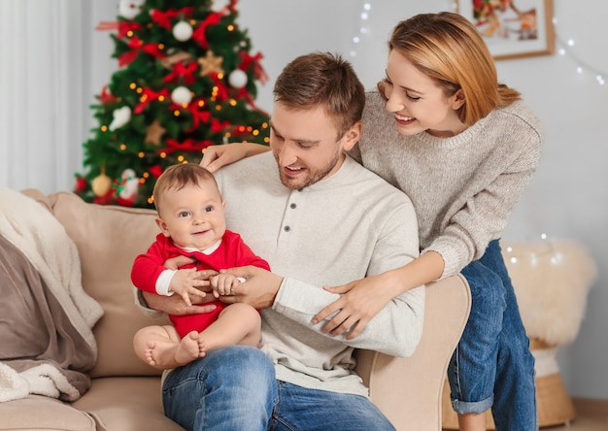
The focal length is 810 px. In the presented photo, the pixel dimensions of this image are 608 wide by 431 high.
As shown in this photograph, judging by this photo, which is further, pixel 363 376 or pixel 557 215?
pixel 557 215

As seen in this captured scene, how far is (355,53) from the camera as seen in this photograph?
4.38 m

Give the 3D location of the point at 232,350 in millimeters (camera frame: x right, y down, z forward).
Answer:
(-149, 282, 1686)

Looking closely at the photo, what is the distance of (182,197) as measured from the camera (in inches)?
72.9

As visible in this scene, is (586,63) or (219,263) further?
(586,63)

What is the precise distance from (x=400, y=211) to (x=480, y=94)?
347mm

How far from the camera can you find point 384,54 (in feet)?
14.1

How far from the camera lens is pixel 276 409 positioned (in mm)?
1790

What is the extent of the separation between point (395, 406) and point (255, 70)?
90.9 inches

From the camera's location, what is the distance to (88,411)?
1933 mm

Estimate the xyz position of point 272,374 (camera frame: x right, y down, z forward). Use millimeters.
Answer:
(-67, 337, 1722)

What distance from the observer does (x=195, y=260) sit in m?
1.88

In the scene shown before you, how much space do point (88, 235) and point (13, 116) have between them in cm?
218

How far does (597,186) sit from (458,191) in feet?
5.91

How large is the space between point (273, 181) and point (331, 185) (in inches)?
6.2

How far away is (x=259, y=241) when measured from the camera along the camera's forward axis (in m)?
2.02

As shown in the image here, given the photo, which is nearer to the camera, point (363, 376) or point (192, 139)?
point (363, 376)

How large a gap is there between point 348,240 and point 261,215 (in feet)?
0.76

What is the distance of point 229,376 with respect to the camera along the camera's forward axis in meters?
1.63

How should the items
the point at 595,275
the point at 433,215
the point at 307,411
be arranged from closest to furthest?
the point at 307,411 → the point at 433,215 → the point at 595,275

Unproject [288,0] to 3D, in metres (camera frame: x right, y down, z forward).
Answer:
(-0.09, -1.24, 4.66)

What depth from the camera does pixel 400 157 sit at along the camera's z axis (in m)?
2.13

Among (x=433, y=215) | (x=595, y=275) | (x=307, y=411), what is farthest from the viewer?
(x=595, y=275)
